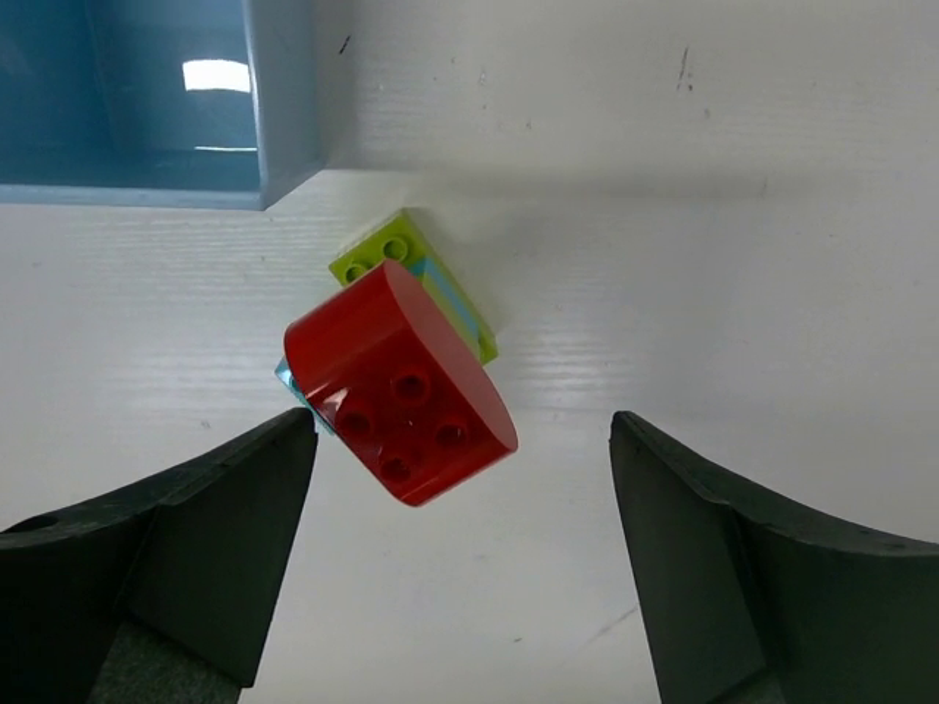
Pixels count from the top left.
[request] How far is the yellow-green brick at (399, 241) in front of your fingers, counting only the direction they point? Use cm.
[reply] 7.6 cm
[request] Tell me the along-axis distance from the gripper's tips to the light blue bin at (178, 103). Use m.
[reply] 0.103 m
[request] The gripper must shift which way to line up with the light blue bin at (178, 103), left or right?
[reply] left
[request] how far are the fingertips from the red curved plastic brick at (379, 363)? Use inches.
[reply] 1.2 in
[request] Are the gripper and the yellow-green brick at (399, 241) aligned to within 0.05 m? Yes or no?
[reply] yes
